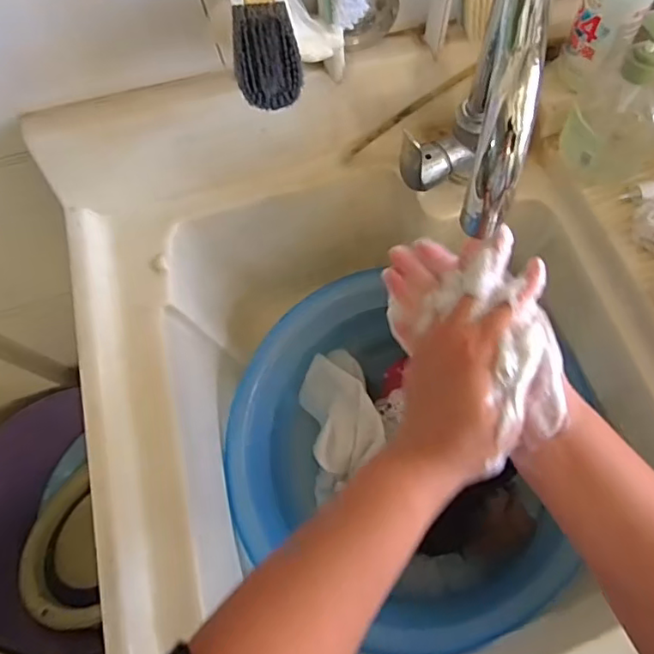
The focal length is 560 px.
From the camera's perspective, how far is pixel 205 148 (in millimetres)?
556

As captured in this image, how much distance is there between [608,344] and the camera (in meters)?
0.53

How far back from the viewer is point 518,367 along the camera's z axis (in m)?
0.32

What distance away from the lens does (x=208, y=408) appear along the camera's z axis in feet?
1.99

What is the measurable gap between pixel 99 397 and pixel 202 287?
0.16 m

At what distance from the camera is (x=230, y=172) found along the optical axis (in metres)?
0.57

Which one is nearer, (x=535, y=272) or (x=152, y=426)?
(x=535, y=272)

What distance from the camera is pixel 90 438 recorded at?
1.642 ft

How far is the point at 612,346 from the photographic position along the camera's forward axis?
1.734 ft

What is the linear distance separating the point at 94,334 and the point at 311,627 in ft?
1.07

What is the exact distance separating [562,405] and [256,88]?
1.025 feet

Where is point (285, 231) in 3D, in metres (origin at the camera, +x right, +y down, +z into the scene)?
(-0.045, -0.115, 0.650)

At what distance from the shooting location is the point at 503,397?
0.32 meters

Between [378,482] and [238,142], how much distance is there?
0.37 meters

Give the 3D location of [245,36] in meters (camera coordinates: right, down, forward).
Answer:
(-0.058, -0.205, 0.373)

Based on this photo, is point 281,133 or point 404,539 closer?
point 404,539

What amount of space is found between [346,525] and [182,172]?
0.39 m

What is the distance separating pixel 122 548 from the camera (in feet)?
1.56

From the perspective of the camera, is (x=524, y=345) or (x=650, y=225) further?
(x=650, y=225)

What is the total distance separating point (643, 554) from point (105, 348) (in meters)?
0.44

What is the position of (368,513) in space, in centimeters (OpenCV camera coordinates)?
(2.6, 9.8, 32.7)

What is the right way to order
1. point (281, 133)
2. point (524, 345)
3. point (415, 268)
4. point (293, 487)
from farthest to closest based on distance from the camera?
point (293, 487), point (281, 133), point (415, 268), point (524, 345)

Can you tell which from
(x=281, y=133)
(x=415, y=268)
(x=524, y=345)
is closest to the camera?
(x=524, y=345)
